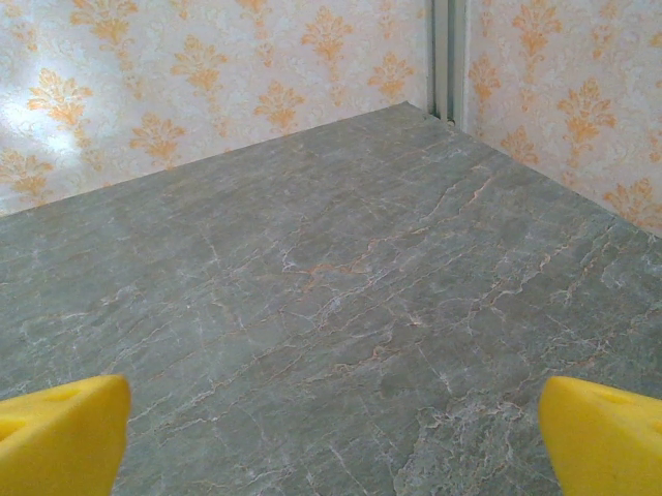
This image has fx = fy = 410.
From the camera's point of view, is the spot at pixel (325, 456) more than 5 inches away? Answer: Yes
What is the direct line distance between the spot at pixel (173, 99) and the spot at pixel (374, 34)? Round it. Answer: 9 inches
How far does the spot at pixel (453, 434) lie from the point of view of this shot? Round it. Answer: 7 inches
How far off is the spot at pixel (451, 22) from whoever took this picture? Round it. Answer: 18 inches
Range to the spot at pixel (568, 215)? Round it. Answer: 11 inches
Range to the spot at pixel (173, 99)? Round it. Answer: 17 inches
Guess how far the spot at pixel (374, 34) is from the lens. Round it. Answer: 18 inches
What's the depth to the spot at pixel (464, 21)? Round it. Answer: 17 inches
